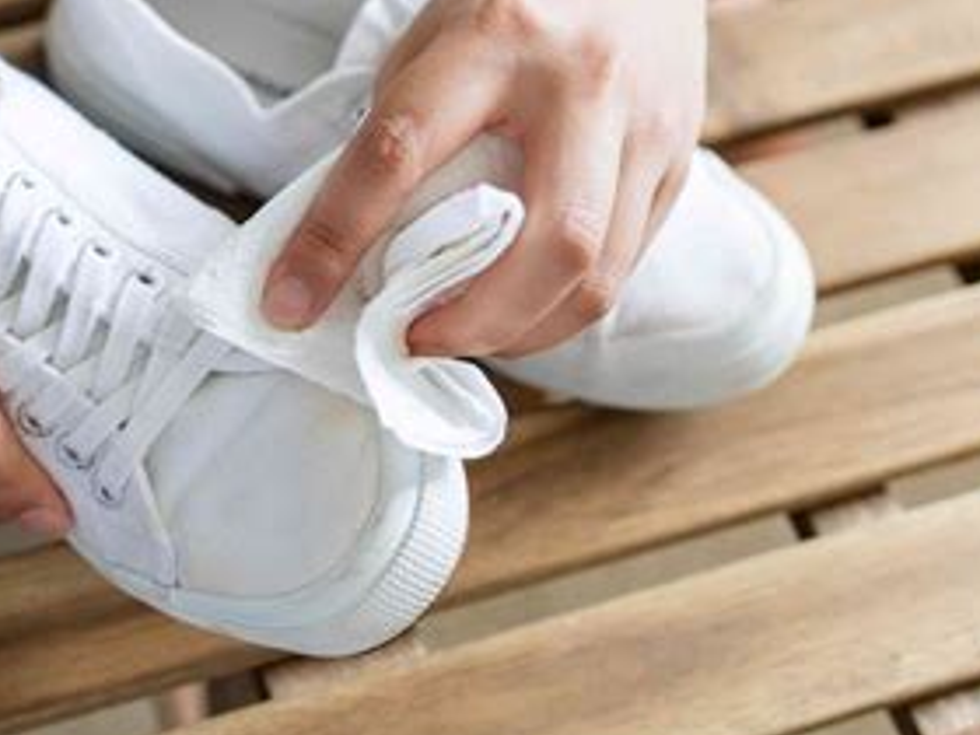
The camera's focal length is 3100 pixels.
measured distance the white sneaker at pixel column 306, row 75 to the white cleaning cloth at pixel column 376, row 309:
19 cm
depth reading for the white cleaning cloth:
86 cm
